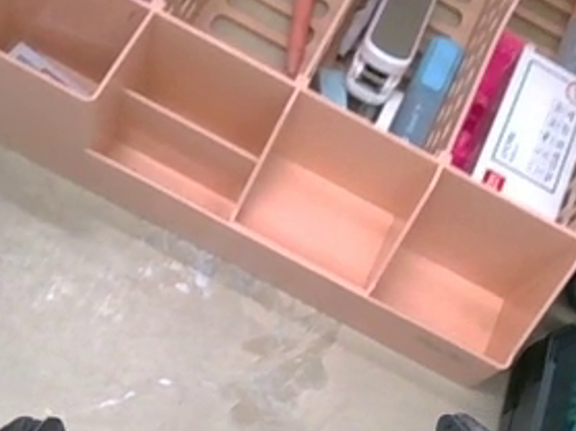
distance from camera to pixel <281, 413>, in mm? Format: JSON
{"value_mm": 459}
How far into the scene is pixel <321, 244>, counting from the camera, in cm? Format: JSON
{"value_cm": 48.1}
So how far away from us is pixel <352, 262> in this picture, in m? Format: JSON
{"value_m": 0.481}
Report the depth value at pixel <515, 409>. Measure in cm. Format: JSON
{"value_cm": 46.6}
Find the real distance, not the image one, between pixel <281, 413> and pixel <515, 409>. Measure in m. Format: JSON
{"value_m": 0.125}
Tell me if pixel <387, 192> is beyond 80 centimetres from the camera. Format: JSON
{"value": false}
